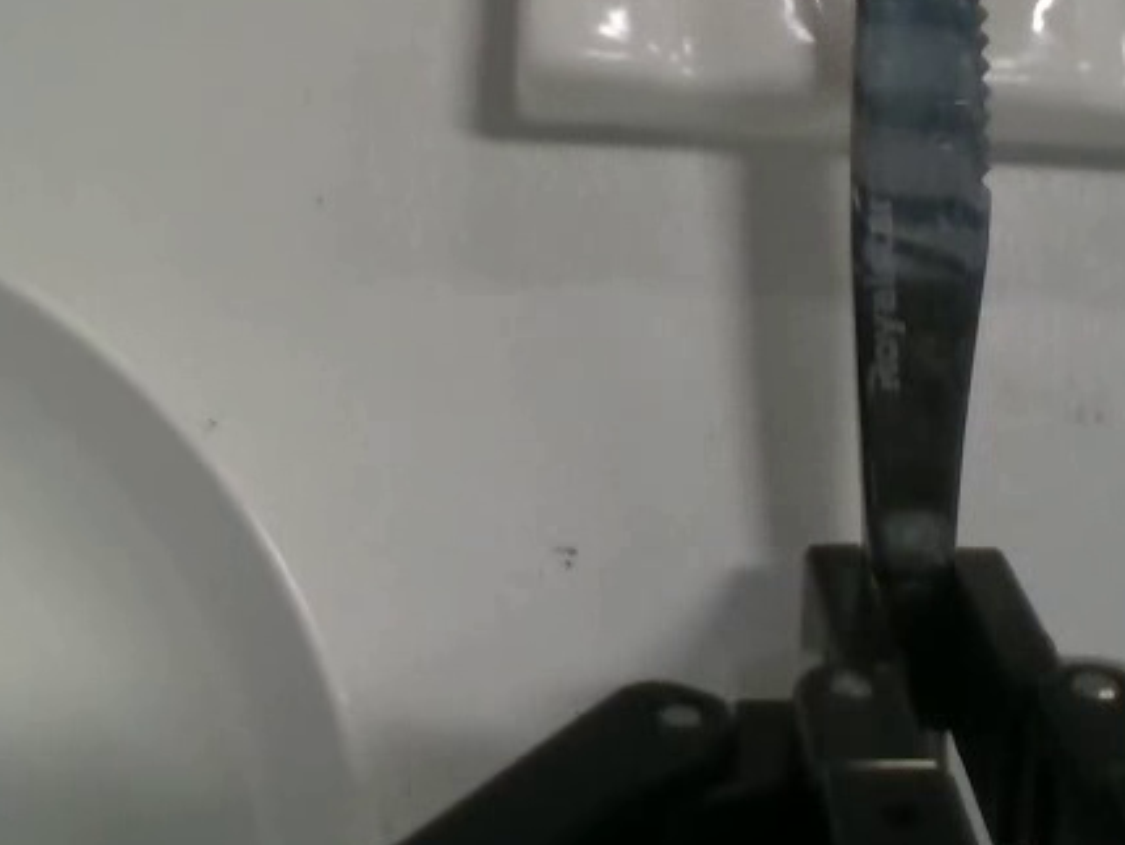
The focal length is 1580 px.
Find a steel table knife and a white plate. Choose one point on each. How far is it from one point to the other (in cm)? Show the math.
Steel table knife: at (919, 194), depth ≈ 18.6 cm
White plate: at (17, 613), depth ≈ 19.3 cm
Offset in the image plane ≈ 11.9 cm
Depth offset = 19.3 - 18.6 = 0.7 cm
Total distance = √(offset in the image plane² + depth offset²) = √(11.9² + 0.7²) = 11.9 cm
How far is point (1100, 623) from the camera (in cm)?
21.4
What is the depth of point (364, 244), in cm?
20.6
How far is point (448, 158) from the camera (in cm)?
20.8
